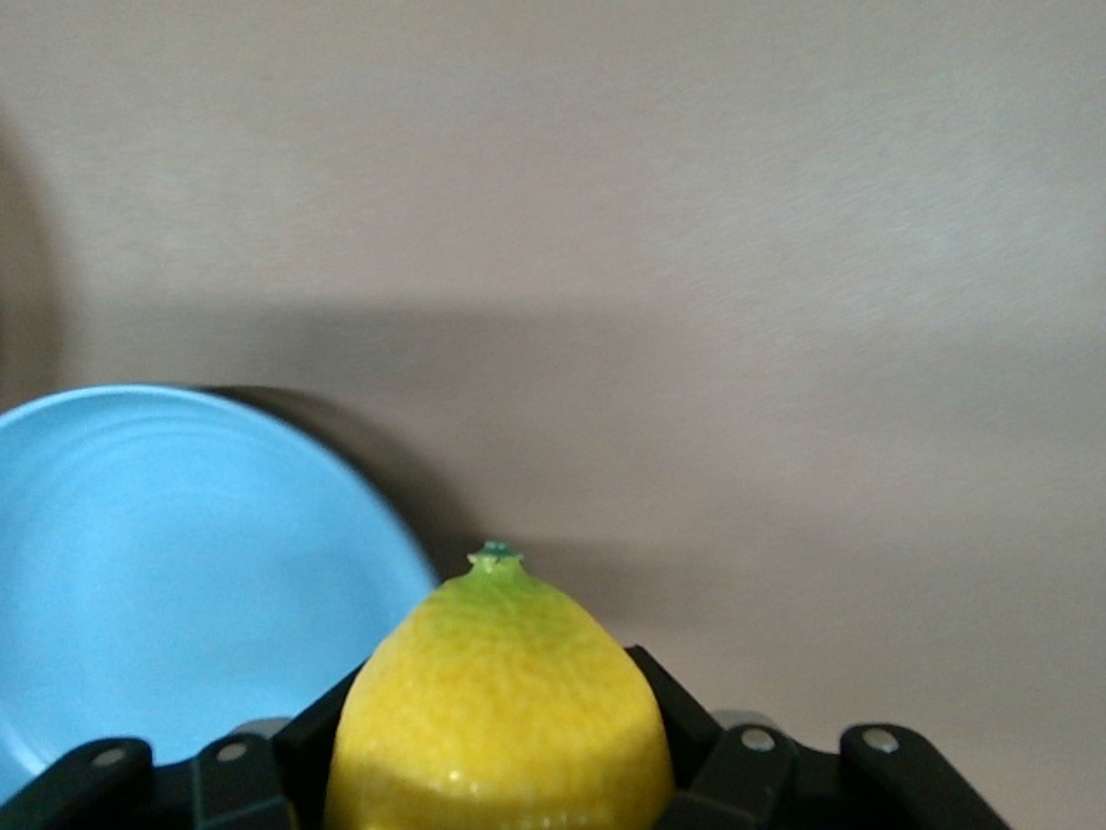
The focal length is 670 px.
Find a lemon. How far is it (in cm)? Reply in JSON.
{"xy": [496, 713], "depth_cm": 9.5}
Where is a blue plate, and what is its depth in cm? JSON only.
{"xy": [201, 566], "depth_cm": 23.4}
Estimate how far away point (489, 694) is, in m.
0.097
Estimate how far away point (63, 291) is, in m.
0.227
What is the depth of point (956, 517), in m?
0.214
